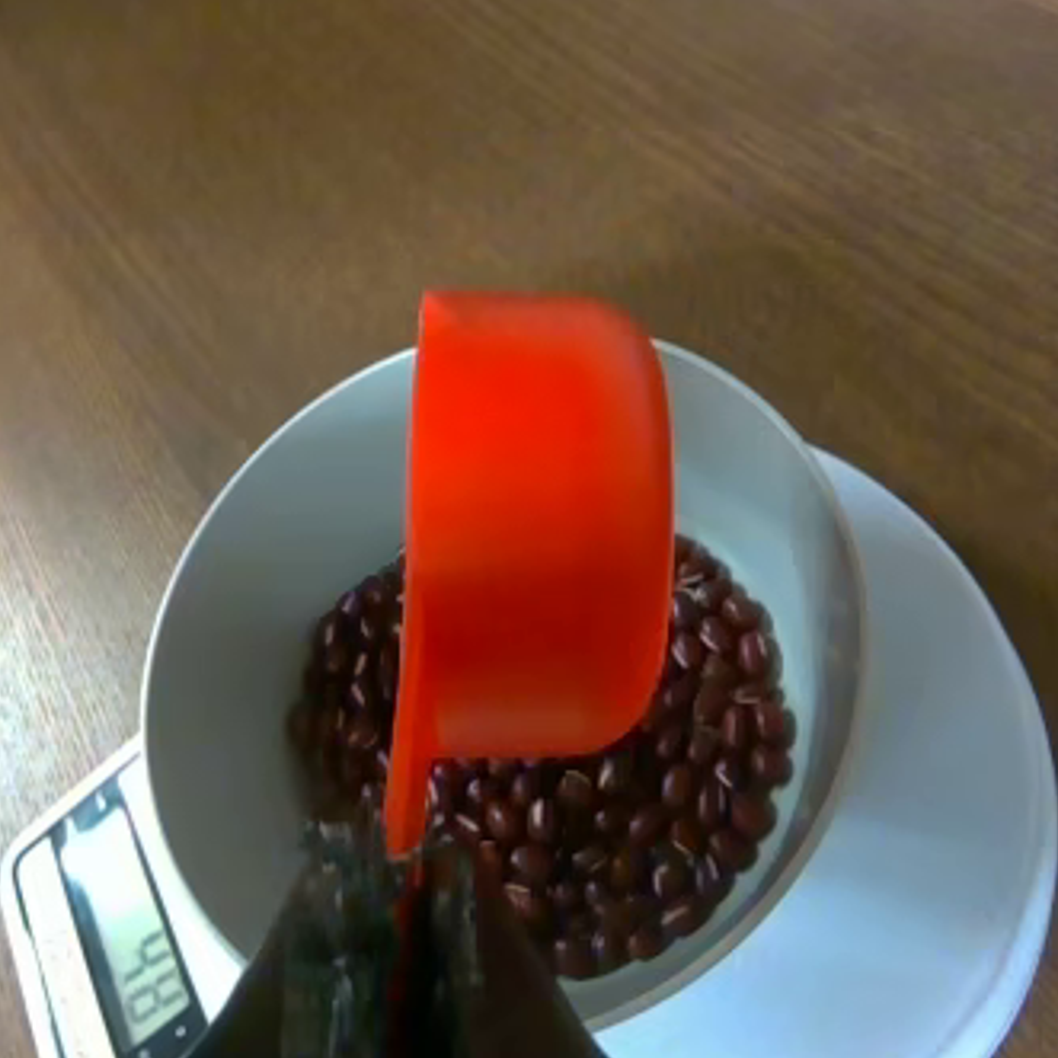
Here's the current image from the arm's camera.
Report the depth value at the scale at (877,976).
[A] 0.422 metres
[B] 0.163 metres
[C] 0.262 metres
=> [B]
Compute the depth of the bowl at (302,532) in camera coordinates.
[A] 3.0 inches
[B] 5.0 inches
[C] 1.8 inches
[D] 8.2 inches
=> [D]
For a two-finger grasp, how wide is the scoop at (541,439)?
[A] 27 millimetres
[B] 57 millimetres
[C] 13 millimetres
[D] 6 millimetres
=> [A]
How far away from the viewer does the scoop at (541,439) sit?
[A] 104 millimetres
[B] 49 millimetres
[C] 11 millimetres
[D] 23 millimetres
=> [A]
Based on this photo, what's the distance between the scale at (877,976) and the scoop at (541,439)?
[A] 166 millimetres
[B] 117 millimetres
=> [B]
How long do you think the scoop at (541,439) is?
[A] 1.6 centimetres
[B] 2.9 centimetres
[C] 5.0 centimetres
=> [C]
